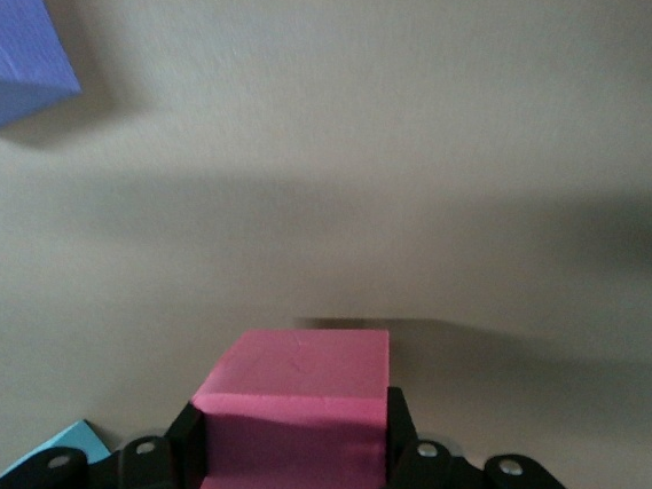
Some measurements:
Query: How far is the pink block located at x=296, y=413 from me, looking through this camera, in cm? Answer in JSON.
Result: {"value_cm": 12.4}
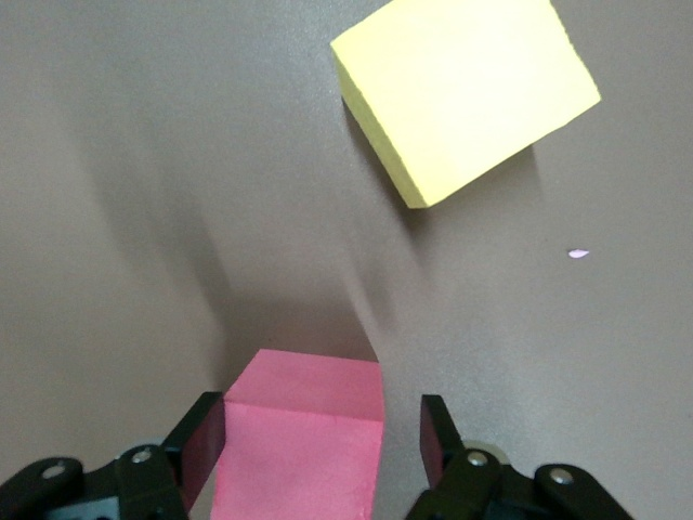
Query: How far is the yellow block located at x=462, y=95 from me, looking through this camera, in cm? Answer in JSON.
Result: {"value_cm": 13.0}
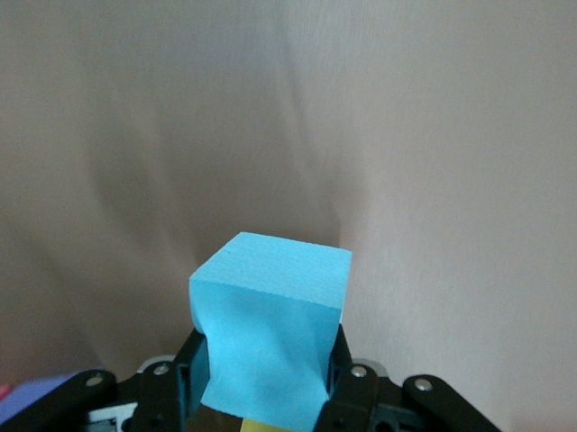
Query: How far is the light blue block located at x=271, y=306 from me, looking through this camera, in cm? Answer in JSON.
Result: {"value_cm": 12.6}
